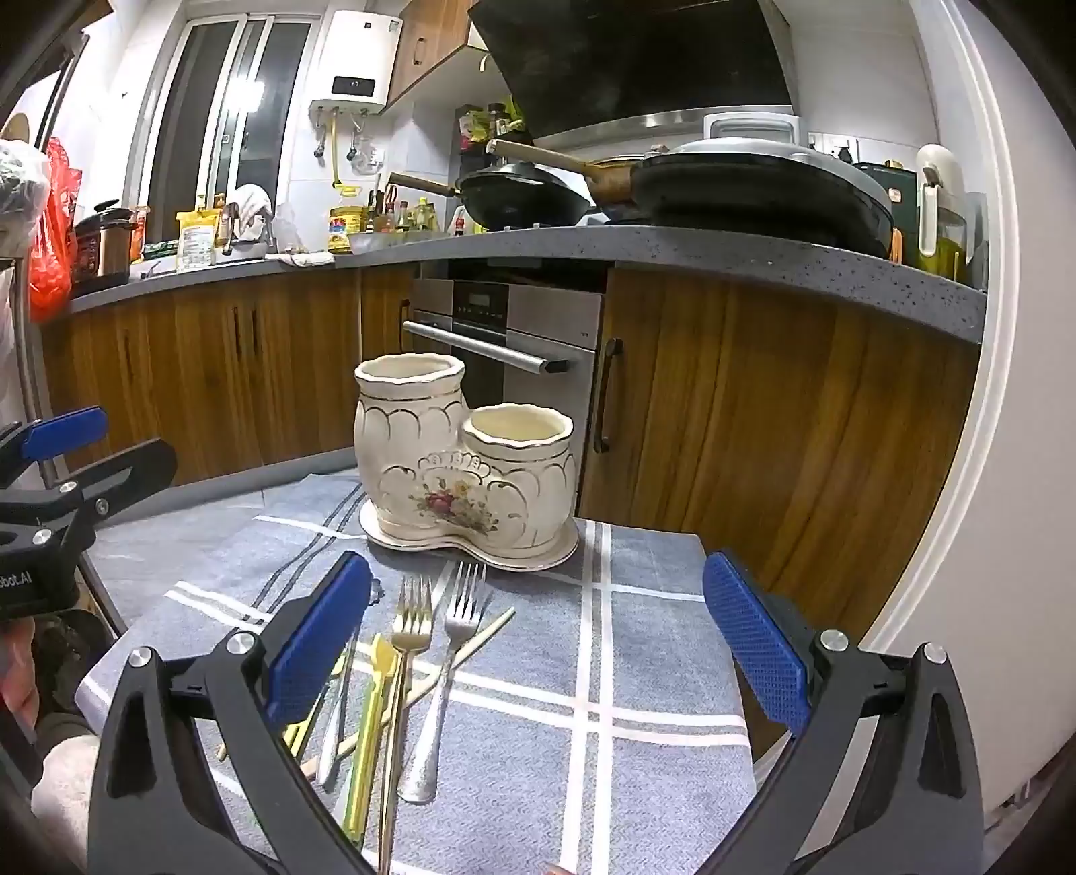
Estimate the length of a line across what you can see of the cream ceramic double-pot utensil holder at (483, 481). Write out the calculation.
Real size ≈ 16.1 cm
Opposite edges: (357, 461), (575, 461)
Apparent size = 575 − 357 = 218 px
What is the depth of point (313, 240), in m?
1.43
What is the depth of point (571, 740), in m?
0.18
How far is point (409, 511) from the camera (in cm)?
29.8
